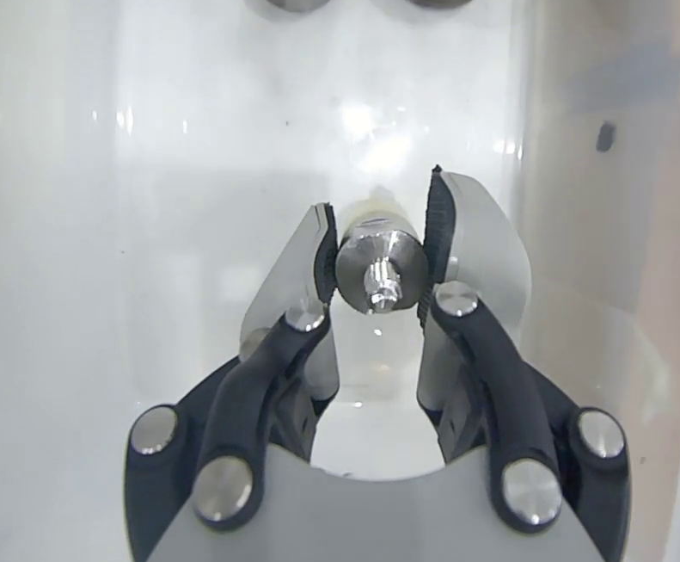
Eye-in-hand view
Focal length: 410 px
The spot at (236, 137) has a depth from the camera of 0.172 m.
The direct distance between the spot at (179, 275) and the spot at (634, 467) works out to 0.179 m.
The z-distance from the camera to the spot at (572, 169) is 0.137 m.
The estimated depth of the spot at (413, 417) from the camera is 0.203 m.
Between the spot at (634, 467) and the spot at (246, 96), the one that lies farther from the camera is the spot at (246, 96).
